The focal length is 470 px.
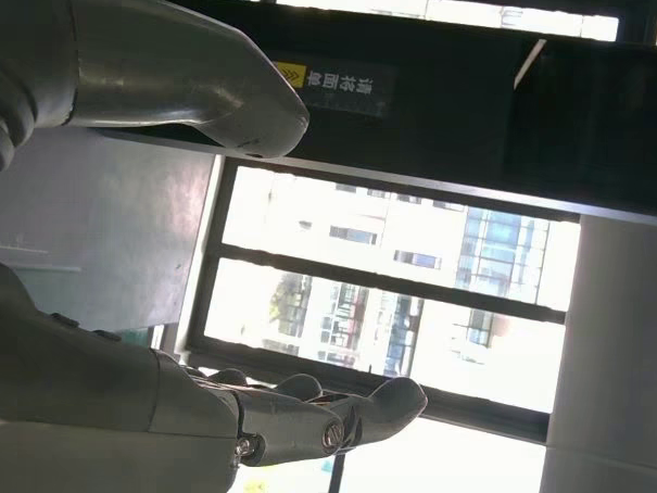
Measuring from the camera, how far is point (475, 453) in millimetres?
1698

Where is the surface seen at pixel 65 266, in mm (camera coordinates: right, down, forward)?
(-267, 20, 459)

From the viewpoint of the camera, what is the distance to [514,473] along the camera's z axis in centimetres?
167.0

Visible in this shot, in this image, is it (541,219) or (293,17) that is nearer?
(293,17)

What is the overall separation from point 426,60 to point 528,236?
147.5cm

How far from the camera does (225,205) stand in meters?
1.932

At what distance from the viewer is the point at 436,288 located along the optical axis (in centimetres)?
175.6

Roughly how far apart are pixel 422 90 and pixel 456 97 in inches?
1.06

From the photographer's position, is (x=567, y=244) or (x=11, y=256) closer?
(x=11, y=256)

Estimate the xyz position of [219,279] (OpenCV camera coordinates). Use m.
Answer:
(-0.446, 0.136, 1.894)

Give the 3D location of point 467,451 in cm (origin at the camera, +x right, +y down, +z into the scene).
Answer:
(50.3, 74.5, 170.4)

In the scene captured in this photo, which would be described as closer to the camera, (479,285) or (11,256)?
(11,256)

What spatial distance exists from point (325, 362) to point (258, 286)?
0.399 meters

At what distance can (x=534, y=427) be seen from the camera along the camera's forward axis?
1.604 metres

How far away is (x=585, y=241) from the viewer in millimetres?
1488

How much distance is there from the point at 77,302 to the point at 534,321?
1566mm

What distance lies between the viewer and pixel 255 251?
189.8 cm

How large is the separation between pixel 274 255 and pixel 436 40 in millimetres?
1540

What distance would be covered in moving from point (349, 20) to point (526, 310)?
150.8 cm

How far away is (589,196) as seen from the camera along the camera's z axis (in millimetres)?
355

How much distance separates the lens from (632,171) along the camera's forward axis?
13.93 inches
